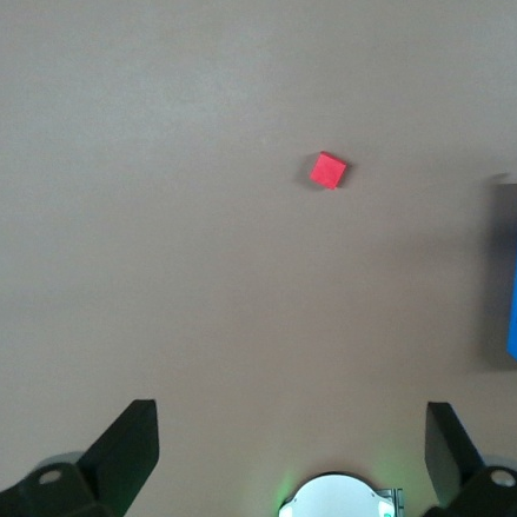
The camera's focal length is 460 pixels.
depth to the red cube (inches): 22
